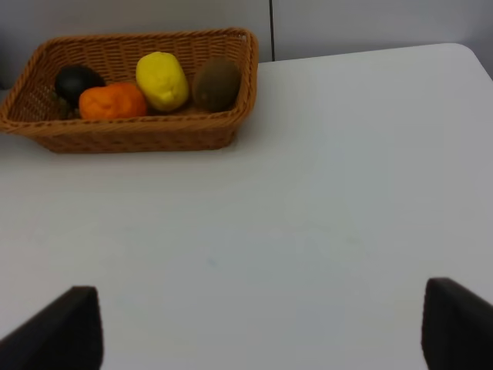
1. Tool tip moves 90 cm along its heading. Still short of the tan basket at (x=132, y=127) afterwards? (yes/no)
No
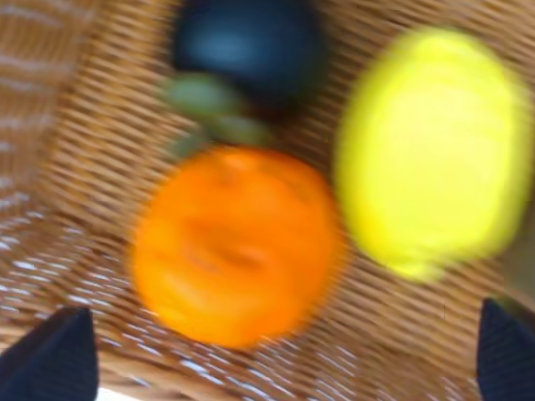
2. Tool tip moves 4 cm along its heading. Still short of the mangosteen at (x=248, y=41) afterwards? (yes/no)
Yes
